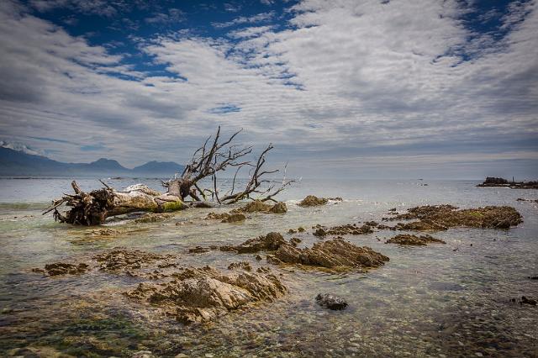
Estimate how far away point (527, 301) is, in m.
6.883
